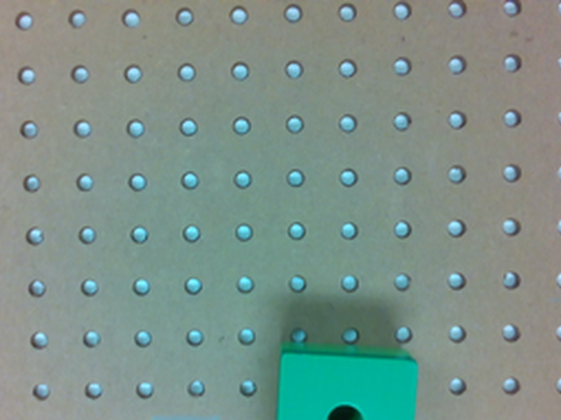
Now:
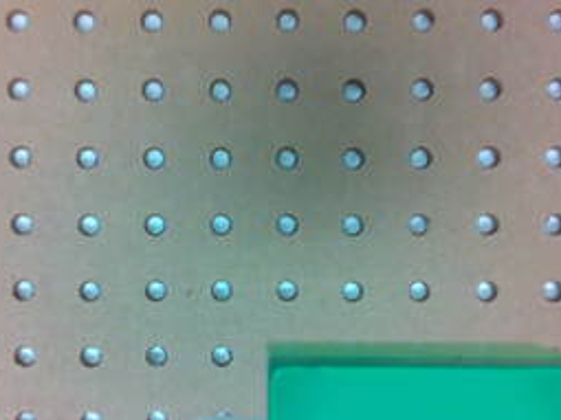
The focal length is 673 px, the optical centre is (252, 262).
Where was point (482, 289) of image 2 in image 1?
[454, 332]
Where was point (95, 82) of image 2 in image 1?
[145, 175]
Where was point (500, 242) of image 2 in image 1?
[467, 295]
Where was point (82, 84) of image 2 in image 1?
[134, 177]
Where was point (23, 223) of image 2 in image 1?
[89, 286]
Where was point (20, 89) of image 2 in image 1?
[86, 181]
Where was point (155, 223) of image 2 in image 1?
[193, 284]
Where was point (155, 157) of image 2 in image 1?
[192, 232]
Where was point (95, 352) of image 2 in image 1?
[148, 387]
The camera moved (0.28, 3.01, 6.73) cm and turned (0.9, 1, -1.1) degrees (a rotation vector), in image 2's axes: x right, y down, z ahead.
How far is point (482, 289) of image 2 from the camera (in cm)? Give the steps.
In image 1: (454, 332)
Lens distortion: small
With the camera's turn undone = (454, 332) rotated by (-0.9, -1, 1.1) degrees = (440, 346)
Shift in y = 346 - 289 = 57 px
Pixels from centre = 346 - 262 = 84 px
Depth = (focal length * move down - pixels from centre * move ahead) / shift = (673 * 3.01 - 84 * 6.73) / 57 = (2025.73 - 565.32) / 57 = 1460.41 / 57 = 25.6 cm
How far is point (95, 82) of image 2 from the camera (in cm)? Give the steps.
In image 1: (145, 175)
Lens distortion: small
With the camera's turn undone = (145, 175) rotated by (-0.9, -1, 1.1) degrees = (135, 183)
Shift in y = 183 - 82 = 101 px
Pixels from centre = 183 - 262 = -79 px
Depth = (focal length * move down - pixels from centre * move ahead) / shift = (673 * 3.01 - (-79) * 6.73) / 101 = (2025.73 - (-531.67)) / 101 = 2557.4 / 101 = 25.3 cm
